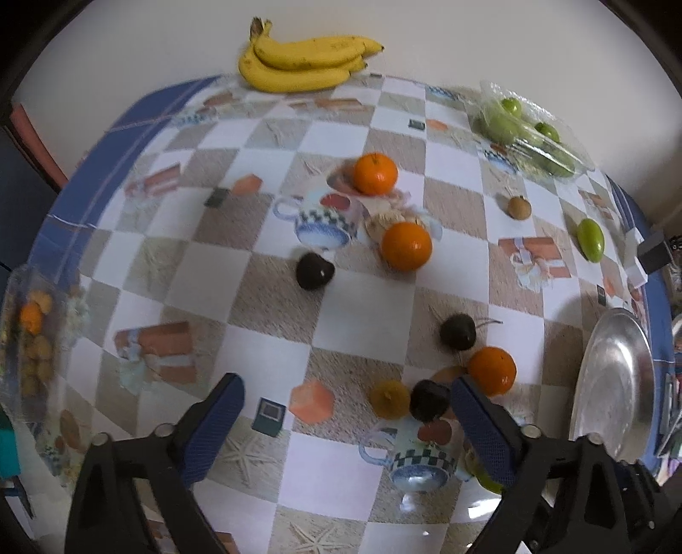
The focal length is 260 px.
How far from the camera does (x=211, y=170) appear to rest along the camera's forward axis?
0.233 meters

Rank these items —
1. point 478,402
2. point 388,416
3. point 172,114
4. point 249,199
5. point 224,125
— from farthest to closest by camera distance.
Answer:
point 172,114
point 224,125
point 249,199
point 388,416
point 478,402

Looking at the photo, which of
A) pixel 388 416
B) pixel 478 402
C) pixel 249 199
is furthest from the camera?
pixel 249 199

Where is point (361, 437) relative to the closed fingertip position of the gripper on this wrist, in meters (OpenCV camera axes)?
(0.011, 0.059, 0.031)

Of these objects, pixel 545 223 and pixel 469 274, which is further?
pixel 545 223

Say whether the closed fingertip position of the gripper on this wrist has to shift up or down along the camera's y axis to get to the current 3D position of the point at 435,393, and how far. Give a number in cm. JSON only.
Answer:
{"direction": "down", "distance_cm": 2.5}

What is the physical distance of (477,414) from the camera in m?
0.085

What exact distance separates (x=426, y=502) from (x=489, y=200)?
0.285 meters

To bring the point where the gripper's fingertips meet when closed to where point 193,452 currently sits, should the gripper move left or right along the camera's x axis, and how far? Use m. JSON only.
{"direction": "left", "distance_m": 0.048}

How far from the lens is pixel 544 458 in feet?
0.167

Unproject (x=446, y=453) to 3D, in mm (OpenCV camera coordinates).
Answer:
(74, 112, 158)

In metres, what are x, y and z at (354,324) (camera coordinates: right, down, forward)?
(0.006, 0.018, 0.188)

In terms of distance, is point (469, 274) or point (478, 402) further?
point (469, 274)

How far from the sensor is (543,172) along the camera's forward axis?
26.1cm

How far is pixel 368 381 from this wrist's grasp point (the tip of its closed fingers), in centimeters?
5.3

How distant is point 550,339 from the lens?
0.616 feet

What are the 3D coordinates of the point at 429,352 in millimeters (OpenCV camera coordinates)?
(62, 38, 183)

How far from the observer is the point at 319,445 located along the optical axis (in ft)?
0.521

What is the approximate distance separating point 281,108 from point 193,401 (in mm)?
348

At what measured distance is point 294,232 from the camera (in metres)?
0.210

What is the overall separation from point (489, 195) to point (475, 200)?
0.084 ft

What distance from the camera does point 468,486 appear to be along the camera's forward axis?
149mm

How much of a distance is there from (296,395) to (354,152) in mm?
234

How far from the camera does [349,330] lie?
18.7 centimetres

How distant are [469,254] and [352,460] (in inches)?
7.52

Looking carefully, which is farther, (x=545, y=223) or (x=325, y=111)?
(x=325, y=111)

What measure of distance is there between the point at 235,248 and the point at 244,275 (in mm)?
28
